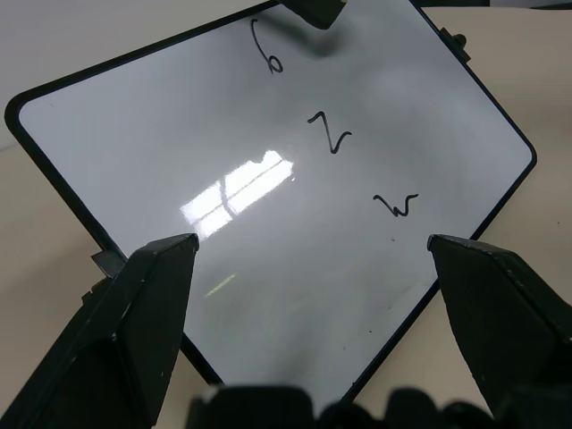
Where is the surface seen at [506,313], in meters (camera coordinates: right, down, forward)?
(0.044, 0.020, 0.071)

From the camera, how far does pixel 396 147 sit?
0.220 m

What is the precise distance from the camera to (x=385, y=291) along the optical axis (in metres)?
0.186

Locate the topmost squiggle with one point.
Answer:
(264,55)

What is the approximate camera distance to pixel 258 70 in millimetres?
194

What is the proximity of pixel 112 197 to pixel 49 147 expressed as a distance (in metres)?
0.031

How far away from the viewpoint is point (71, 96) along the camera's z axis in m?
0.147

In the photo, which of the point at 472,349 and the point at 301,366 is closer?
the point at 472,349

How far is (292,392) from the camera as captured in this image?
59mm

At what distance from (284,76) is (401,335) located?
15.6cm

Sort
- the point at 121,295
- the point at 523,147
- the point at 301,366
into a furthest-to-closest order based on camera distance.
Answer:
the point at 523,147
the point at 301,366
the point at 121,295

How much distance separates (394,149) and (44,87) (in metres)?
0.184

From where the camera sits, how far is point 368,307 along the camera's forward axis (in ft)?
0.588

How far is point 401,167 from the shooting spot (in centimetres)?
21.7

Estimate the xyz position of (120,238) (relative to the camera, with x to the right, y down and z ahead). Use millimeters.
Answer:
(-67, 9, 141)

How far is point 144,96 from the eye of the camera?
0.530ft

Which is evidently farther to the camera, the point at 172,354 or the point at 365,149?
the point at 365,149

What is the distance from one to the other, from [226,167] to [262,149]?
23 millimetres
